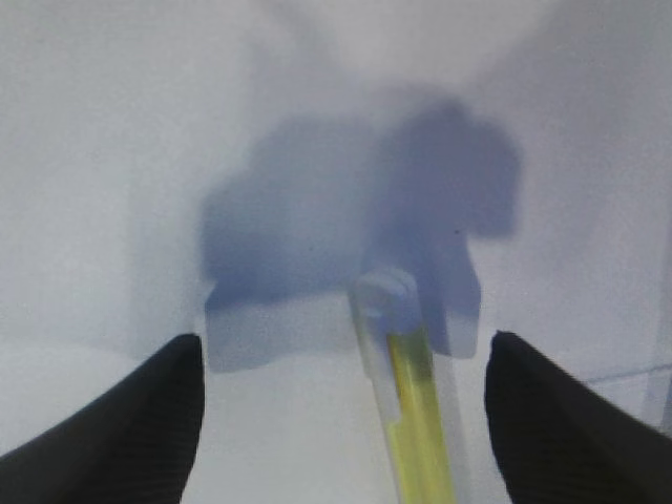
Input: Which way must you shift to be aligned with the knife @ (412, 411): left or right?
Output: right
